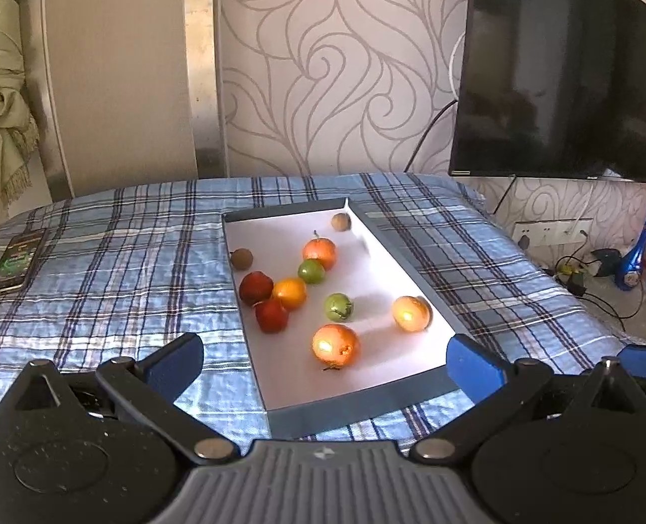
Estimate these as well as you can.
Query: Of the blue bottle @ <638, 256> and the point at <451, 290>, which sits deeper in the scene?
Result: The blue bottle @ <638, 256>.
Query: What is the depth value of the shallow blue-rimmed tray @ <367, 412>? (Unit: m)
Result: 0.258 m.
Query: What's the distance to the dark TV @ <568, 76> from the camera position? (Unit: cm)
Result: 61.7 cm.
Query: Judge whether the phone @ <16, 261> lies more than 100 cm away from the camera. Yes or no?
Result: No.
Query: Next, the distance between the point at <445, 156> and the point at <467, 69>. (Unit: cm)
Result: 22.6 cm.
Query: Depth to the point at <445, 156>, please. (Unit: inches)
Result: 31.0 in.
